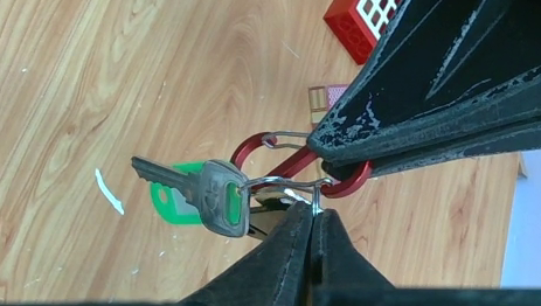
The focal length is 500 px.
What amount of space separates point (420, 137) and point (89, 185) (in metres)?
0.242

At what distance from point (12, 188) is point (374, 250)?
335 millimetres

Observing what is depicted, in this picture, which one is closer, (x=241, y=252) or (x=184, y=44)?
(x=184, y=44)

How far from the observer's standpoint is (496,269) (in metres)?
0.692

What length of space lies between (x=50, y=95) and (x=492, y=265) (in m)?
0.614

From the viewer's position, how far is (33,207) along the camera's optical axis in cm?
30.2

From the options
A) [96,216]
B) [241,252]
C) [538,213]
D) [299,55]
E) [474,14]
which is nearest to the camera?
[474,14]

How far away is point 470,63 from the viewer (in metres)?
0.134

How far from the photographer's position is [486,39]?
0.135 metres

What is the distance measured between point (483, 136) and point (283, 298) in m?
0.083

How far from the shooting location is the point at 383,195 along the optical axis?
1.698 feet

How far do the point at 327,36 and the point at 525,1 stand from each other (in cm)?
33.8

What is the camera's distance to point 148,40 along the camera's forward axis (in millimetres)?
351

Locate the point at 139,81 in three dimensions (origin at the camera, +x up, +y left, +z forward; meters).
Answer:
(0.048, 0.085, 0.346)

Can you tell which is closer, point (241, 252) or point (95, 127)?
point (95, 127)

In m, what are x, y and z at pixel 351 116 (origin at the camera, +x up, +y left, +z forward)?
(0.011, -0.024, 0.146)

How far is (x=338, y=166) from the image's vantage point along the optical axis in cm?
14.7

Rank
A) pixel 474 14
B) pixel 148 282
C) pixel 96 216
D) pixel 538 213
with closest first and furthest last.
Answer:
pixel 474 14
pixel 96 216
pixel 148 282
pixel 538 213

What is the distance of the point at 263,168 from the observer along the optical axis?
0.412 metres

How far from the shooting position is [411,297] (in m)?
0.034

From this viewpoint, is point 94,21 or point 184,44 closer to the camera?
point 94,21

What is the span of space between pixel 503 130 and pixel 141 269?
0.889 feet

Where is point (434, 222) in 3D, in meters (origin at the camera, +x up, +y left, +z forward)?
(-0.083, -0.197, 0.582)
